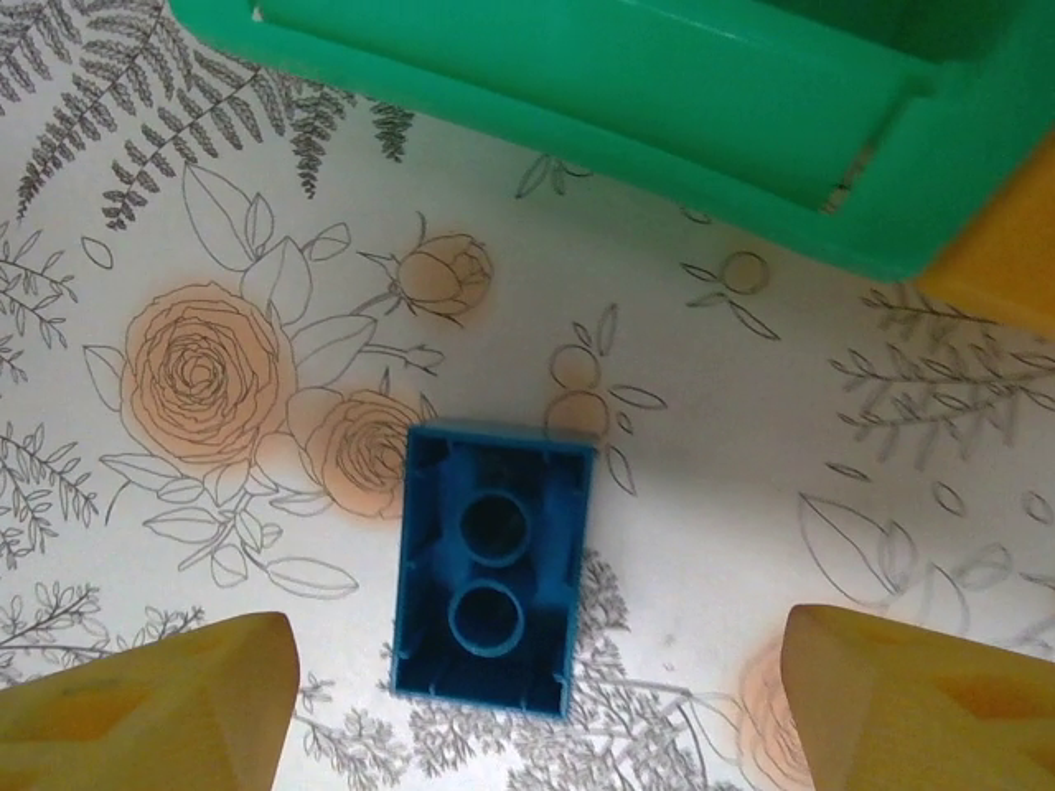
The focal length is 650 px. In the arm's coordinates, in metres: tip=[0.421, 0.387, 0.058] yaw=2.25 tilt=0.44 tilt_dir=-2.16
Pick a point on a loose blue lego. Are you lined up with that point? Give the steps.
Loose blue lego: pixel (490, 569)
Going straight down, the gripper lands at: (553, 598)
Error right in the image ≈ -0.011 m
Error up in the image ≈ 0.005 m
Image right, in the arm's axes = (cos(yaw), sin(yaw)) = (cos(2.25), sin(2.25)) = (-0.628, 0.778)
Image up, in the arm's axes = (-sin(yaw), cos(yaw)) = (-0.778, -0.628)
Move = error right · image right + error up · image up = -0.011 · (-0.628, 0.778) + 0.005 · (-0.778, -0.628) = (0.003, -0.012) m
Target = tip + move = (0.421, 0.387) + (0.003, -0.012) = (0.424, 0.375) m
Distance to move = √(0.003² + (-0.012)²) = 0.012 m
Lined up (within 0.02 m)? 0.012 < 0.02, so yes
